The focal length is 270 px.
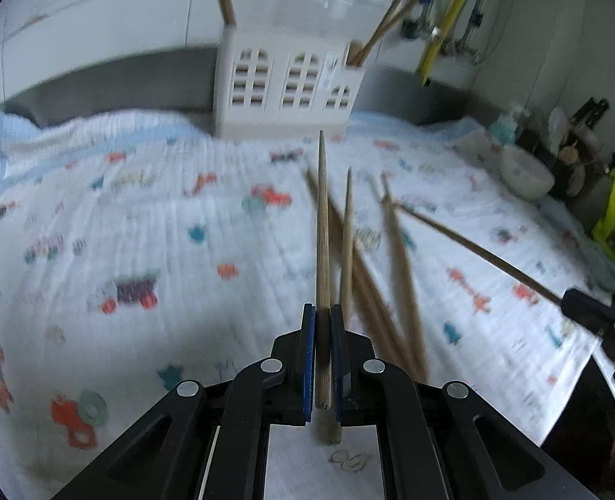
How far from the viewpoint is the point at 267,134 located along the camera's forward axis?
0.319m

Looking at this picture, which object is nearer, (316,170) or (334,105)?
(316,170)

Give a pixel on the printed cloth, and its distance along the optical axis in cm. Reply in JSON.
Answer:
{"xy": [101, 206], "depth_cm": 19.4}

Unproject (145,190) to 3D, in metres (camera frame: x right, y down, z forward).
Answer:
(-0.154, -0.055, 0.218)

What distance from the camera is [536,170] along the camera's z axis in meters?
0.382

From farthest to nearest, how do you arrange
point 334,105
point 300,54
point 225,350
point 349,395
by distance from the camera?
point 334,105 > point 300,54 > point 225,350 > point 349,395

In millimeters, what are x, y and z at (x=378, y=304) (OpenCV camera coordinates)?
(48, 37, 177)

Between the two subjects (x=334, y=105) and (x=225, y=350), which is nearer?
(x=225, y=350)

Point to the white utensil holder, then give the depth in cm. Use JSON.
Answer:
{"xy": [286, 87], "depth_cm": 27.8}

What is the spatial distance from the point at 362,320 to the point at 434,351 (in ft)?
0.179

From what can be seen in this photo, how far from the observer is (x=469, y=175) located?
14.69 inches

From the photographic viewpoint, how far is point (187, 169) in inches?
9.85

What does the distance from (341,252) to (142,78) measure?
35.2 cm

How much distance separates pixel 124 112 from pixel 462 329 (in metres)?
0.447

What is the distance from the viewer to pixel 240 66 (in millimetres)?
239

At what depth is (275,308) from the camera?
0.541 feet

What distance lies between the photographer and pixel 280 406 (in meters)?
0.069

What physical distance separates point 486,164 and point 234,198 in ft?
1.607

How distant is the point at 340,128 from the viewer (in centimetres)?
36.1
